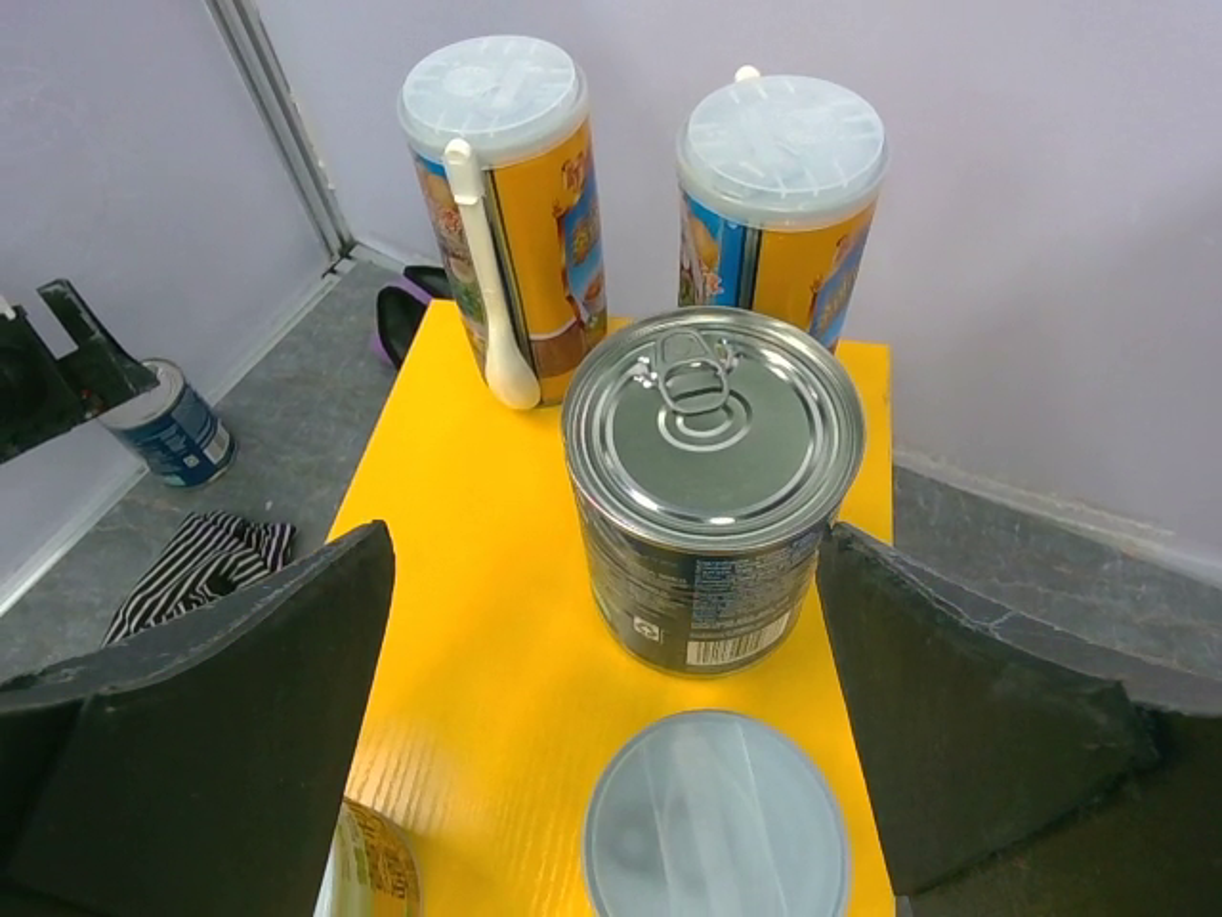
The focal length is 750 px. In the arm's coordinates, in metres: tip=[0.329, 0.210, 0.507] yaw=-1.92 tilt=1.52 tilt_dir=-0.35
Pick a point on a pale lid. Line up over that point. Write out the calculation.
Pale lid: at (506, 94)
Going straight down, the gripper lands at: (629, 749)
Error right in the picture ≈ -0.032 m
Error up in the picture ≈ 0.172 m
Picture right, in the arm's axes = (cos(yaw), sin(yaw)) = (cos(-1.92), sin(-1.92)) = (-0.342, -0.940)
Picture up, in the arm's axes = (-sin(yaw), cos(yaw)) = (0.940, -0.342)
Move = error right × picture right + error up × picture up = -0.032 × (-0.342, -0.940) + 0.172 × (0.940, -0.342) = (0.173, -0.029) m
New position = tip + move = (0.329, 0.210) + (0.173, -0.029) = (0.502, 0.181) m
Length of the move = √(0.173² + (-0.029)²) = 0.175 m
Lined up already (within 0.02 m)? 0.175 ≥ 0.02, so no
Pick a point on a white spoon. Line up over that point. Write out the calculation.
White spoon: at (506, 371)
Going straight down, the gripper lands at: (629, 749)
Error right in the picture ≈ -0.047 m
Error up in the picture ≈ 0.145 m
Picture right, in the arm's axes = (cos(yaw), sin(yaw)) = (cos(-1.92), sin(-1.92)) = (-0.342, -0.940)
Picture up, in the arm's axes = (-sin(yaw), cos(yaw)) = (0.940, -0.342)
Move = error right × picture right + error up × picture up = -0.047 × (-0.342, -0.940) + 0.145 × (0.940, -0.342) = (0.152, -0.005) m
New position = tip + move = (0.329, 0.210) + (0.152, -0.005) = (0.481, 0.205) m
Length of the move = √(0.152² + (-0.005)²) = 0.152 m
Lined up already (within 0.02 m)? 0.152 ≥ 0.02, so no
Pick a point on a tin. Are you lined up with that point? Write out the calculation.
Tin: at (715, 428)
Going straight down, the gripper lands at: (629, 749)
Error right in the picture ≈ 0.030 m
Error up in the picture ≈ 0.060 m
Picture right, in the arm's axes = (cos(yaw), sin(yaw)) = (cos(-1.92), sin(-1.92)) = (-0.342, -0.940)
Picture up, in the arm's axes = (-sin(yaw), cos(yaw)) = (0.940, -0.342)
Move = error right × picture right + error up × picture up = 0.030 × (-0.342, -0.940) + 0.060 × (0.940, -0.342) = (0.046, -0.049) m
New position = tip + move = (0.329, 0.210) + (0.046, -0.049) = (0.375, 0.161) m
Length of the move = √(0.046² + (-0.049)²) = 0.067 m
Lined up (within 0.02 m)? 0.067 ≥ 0.02, so no
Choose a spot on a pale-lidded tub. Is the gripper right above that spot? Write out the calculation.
Pale-lidded tub: at (783, 153)
Going straight down, the gripper lands at: (629, 749)
Error right in the picture ≈ 0.055 m
Error up in the picture ≈ 0.131 m
Picture right, in the arm's axes = (cos(yaw), sin(yaw)) = (cos(-1.92), sin(-1.92)) = (-0.342, -0.940)
Picture up, in the arm's axes = (-sin(yaw), cos(yaw)) = (0.940, -0.342)
Move = error right × picture right + error up × picture up = 0.055 × (-0.342, -0.940) + 0.131 × (0.940, -0.342) = (0.104, -0.097) m
New position = tip + move = (0.329, 0.210) + (0.104, -0.097) = (0.433, 0.113) m
Length of the move = √(0.104² + (-0.097)²) = 0.142 m
Lined up (within 0.02 m)? 0.142 ≥ 0.02, so no
